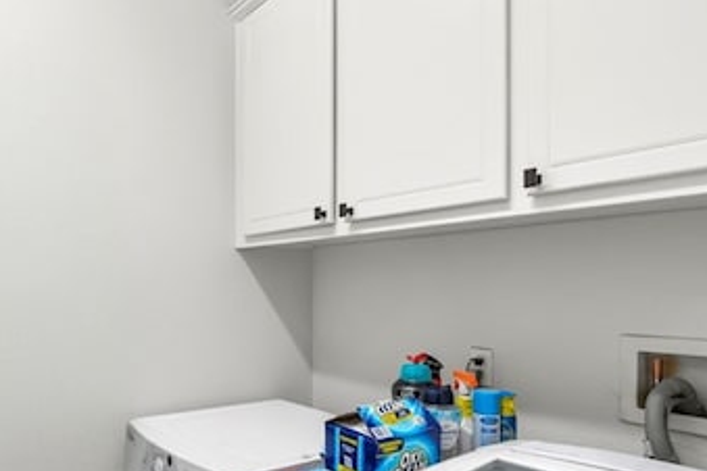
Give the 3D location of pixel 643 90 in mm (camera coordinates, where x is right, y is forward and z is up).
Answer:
(493, 1092, 251)

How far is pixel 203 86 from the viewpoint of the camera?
195 cm

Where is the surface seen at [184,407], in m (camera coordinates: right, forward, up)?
(-0.61, 1.79, -0.62)

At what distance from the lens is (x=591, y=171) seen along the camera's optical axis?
114 cm

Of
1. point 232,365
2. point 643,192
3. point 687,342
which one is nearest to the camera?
point 643,192

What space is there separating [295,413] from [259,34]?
1.36m

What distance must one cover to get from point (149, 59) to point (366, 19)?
78 cm

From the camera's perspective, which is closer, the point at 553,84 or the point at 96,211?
the point at 553,84

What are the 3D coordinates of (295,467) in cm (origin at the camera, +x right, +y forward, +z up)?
(-15, 123, -56)

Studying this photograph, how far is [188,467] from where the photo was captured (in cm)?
125

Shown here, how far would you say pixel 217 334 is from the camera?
1.91 meters

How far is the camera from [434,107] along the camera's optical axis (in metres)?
1.39

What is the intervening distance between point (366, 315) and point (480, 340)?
0.47 meters

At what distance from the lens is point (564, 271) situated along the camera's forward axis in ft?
5.02

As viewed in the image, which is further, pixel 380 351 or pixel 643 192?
pixel 380 351

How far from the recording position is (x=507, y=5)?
4.18ft

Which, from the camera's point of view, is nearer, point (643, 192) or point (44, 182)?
point (643, 192)

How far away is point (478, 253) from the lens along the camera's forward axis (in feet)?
5.58

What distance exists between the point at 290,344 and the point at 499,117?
125cm

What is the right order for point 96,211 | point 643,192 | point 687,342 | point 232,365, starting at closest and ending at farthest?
point 643,192, point 687,342, point 96,211, point 232,365

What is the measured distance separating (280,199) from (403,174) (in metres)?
0.52

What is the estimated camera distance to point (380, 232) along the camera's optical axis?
1561 millimetres

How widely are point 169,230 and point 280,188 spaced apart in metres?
0.42
